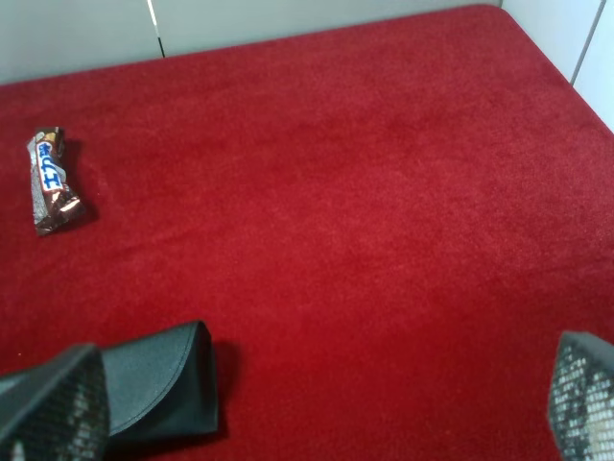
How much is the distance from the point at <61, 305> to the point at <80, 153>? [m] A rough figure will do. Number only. 0.17
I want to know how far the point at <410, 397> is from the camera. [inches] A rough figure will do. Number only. 15
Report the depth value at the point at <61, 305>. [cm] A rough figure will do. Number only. 44
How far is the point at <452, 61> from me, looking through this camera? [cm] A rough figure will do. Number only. 62
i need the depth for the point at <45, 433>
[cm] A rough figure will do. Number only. 10
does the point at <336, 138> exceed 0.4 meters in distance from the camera yes
